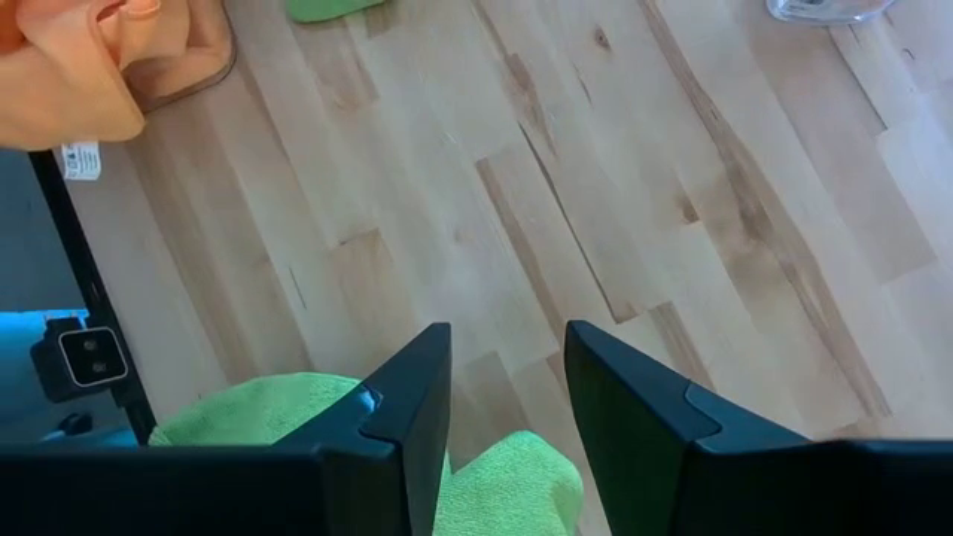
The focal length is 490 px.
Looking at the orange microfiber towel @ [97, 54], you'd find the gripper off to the right in this shot.
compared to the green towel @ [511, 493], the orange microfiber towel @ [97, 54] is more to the left in this shot.
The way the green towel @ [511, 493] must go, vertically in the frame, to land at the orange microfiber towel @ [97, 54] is up.
